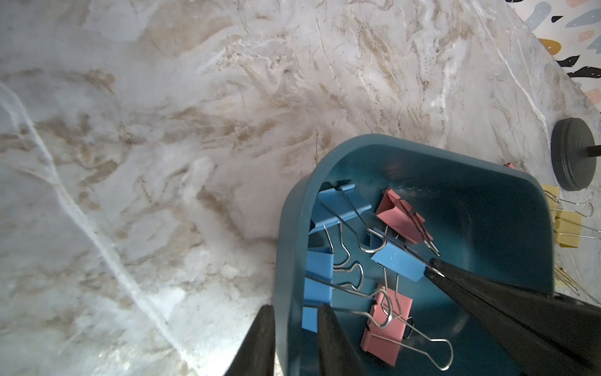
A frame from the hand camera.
- How should I move — left/right, up/down — so the gripper aims at the blue clip at [332, 197] in inches?
= 1.1 right; 0.5 up
- Would moving the gripper 7 in in its pointing direction leave it still before the blue clip at [332, 197]? (yes/no)
= No
